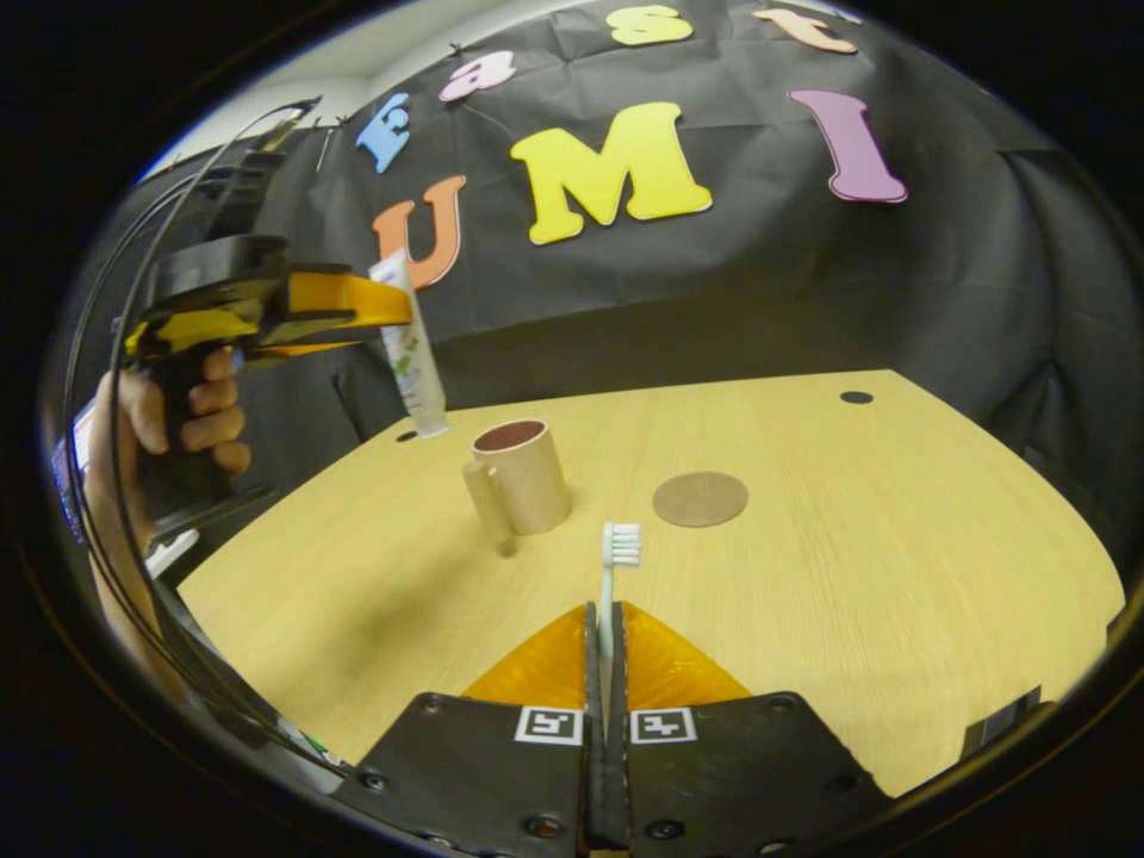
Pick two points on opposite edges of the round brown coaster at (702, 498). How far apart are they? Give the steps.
Actual span ≈ 9.1 cm
Edge pixels: (653, 499), (747, 499)
Span in the image = 747 - 653 = 94 px
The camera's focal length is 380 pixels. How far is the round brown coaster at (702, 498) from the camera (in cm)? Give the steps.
Depth = focal length × actual span / span in the image = 380 × 9.1 / 94 = 36.8 cm
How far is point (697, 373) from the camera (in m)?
0.694
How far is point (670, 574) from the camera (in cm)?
27.0
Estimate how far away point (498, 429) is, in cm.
36.0
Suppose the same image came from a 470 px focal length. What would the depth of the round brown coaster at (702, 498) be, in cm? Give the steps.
Depth = focal length × actual span / span in the image = 470 × 9.1 / 94 = 45.5 cm
